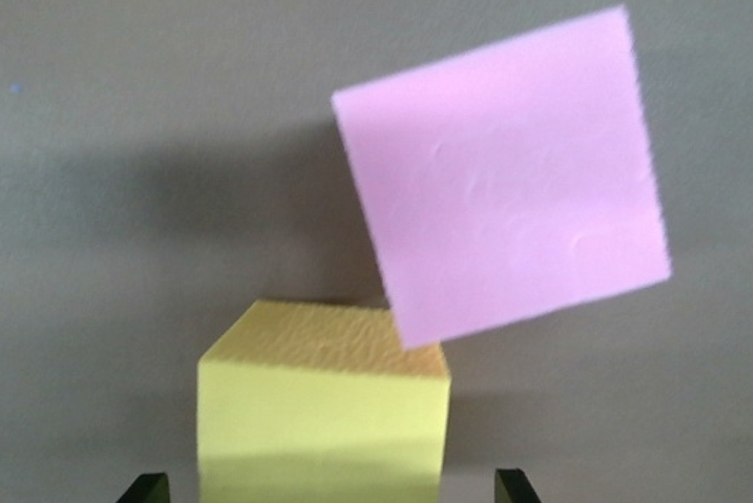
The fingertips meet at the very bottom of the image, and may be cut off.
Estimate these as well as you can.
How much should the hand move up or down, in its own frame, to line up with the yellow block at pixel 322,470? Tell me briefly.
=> You need 1.7 cm up.
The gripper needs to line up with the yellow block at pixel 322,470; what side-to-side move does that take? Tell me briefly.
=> About 0.1 cm to the left.
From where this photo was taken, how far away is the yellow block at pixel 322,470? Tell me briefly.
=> Somewhere near 13.4 cm.
